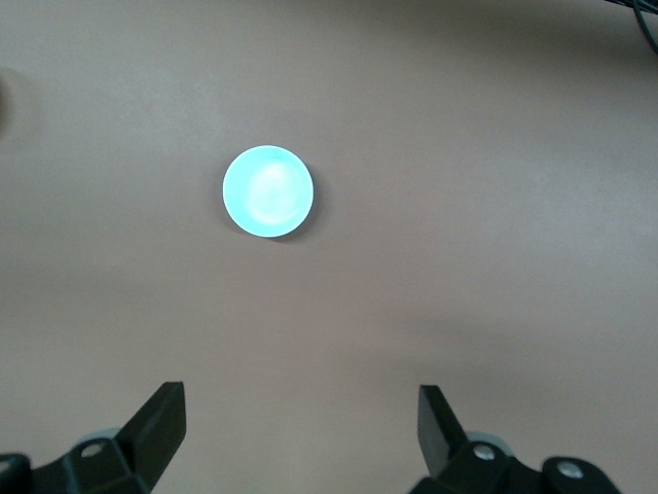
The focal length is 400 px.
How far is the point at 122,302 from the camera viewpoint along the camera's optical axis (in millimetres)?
588

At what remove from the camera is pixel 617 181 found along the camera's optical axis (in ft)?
1.876

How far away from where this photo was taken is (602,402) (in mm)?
611

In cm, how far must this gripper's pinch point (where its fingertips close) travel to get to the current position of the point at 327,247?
42.3

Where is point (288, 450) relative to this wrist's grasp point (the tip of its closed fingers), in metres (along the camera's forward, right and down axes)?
(0.452, -0.056, 0.254)

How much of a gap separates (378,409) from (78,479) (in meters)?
0.565

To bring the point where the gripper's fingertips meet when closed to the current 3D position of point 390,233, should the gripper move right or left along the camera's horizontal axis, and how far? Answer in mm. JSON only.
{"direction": "right", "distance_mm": 96}

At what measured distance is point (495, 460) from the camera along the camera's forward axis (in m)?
0.100

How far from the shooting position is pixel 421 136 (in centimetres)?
56.4

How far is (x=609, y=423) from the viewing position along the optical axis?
0.615 metres

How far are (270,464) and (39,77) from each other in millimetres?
660

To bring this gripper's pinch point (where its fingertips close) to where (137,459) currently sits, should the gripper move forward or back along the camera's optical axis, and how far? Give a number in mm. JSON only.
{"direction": "back", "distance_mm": 50}

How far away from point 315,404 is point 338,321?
0.447ft

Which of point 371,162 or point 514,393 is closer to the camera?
point 371,162

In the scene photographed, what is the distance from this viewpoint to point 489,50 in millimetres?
551

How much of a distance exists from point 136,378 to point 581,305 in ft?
2.240

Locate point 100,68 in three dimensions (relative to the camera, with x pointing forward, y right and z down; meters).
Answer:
(0.550, -0.323, -0.252)

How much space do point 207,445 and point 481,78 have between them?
67.9 cm

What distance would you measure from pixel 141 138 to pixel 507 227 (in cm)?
54.3

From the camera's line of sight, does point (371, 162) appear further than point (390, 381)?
No

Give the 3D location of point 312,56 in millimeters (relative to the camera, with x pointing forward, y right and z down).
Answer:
(551, -27, -268)

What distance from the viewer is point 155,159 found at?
0.566 metres

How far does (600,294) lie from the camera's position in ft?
1.940

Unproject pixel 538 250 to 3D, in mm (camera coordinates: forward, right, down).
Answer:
(583, 304, 3)
